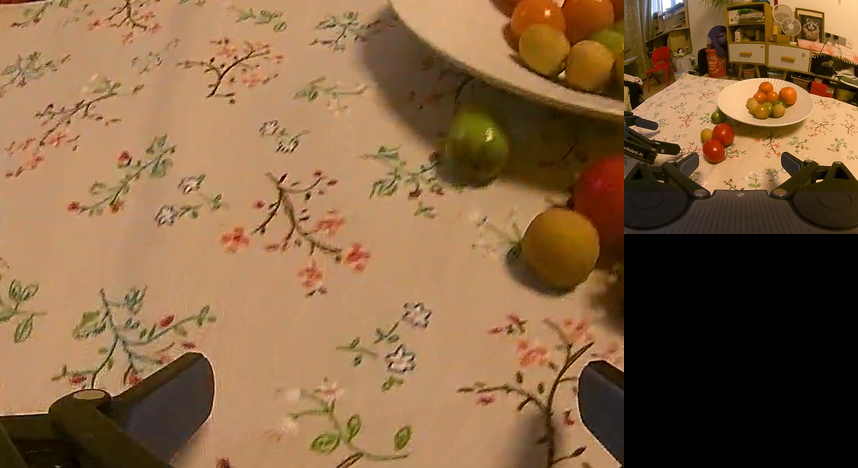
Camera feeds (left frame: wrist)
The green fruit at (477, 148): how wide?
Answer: A grasp on the green fruit at (477, 148) requires a jaw opening of about 2.6 centimetres.
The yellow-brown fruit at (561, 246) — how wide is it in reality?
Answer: To fit around the yellow-brown fruit at (561, 246), the fingers should spread 2.7 centimetres.
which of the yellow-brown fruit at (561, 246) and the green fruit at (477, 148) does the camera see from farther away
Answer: Looking at the yellow-brown fruit at (561, 246) and the green fruit at (477, 148), the one further back is the green fruit.
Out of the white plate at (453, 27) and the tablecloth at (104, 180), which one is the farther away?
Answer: Between the white plate at (453, 27) and the tablecloth at (104, 180), the object deeper in the scene is the white plate.
